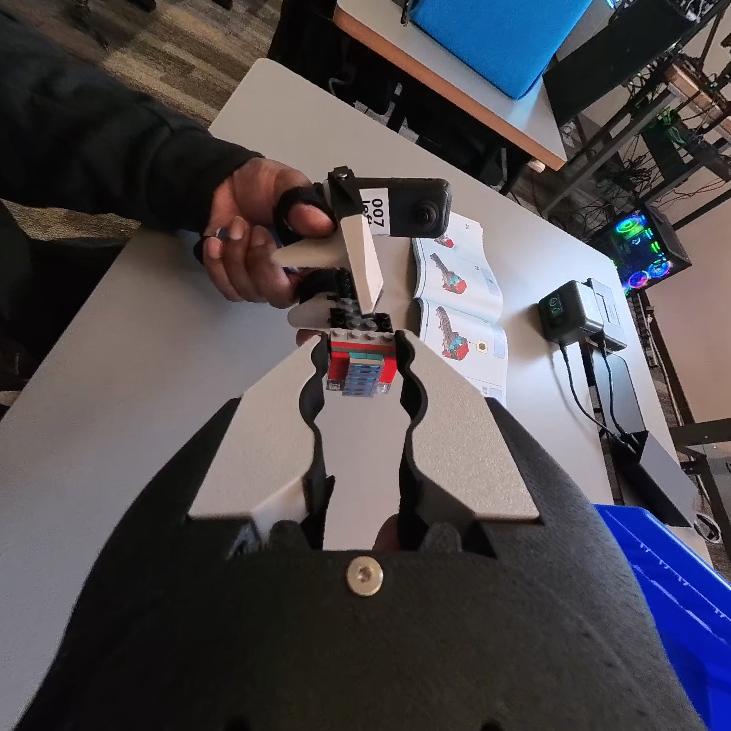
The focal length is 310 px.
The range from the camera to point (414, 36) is 0.833 meters.
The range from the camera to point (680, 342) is 2.225 meters.
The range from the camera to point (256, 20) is 1.941 meters.
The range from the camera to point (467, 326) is 0.369 meters.
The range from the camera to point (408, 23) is 0.862 meters.
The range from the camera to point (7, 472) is 0.183 meters.
